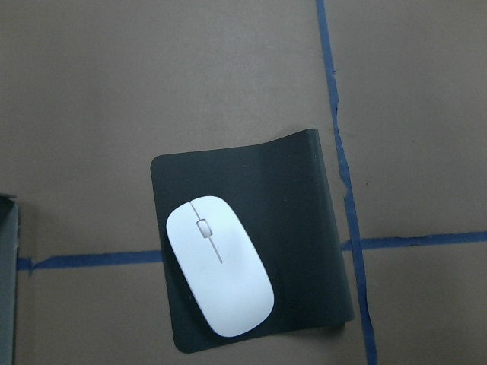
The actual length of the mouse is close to 111 mm.
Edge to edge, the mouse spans 59 mm.
